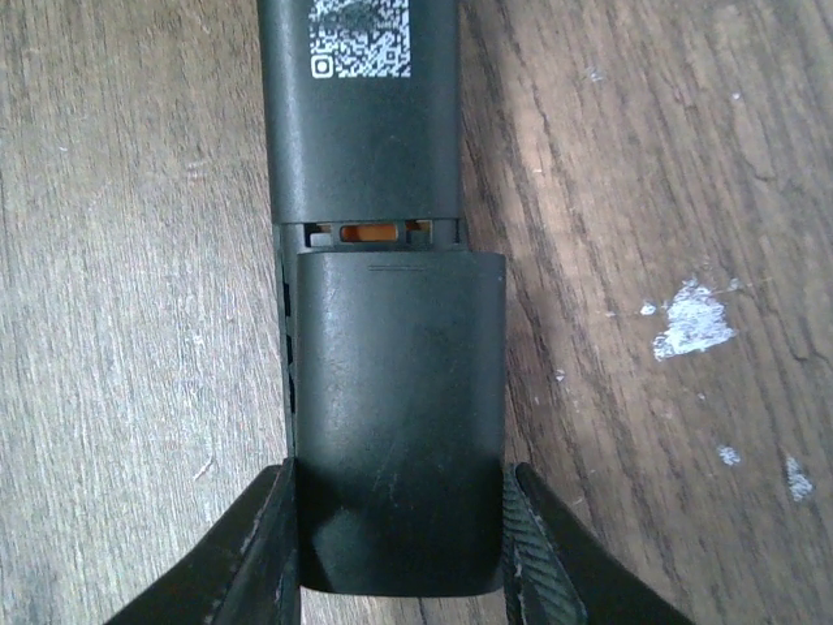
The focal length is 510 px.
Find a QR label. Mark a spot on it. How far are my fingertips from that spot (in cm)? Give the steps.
Where the fingertips would meet: pixel (422, 495), depth ≈ 9.5 cm
QR label: pixel (359, 38), depth ≈ 9.4 cm
Ahead = object depth - fingertip depth = 9.4 - 9.5 = -0.1 cm
Right of the fingertips ≈ -1.2 cm
Down from the fingertips ≈ -8.5 cm
Distance = √(ahead² + right² + down²) = √((-0.1)² + (-1.2)² + (-8.5)²) = 8.6 cm
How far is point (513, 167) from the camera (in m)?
0.13
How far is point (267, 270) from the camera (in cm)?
12.6
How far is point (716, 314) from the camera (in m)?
0.12
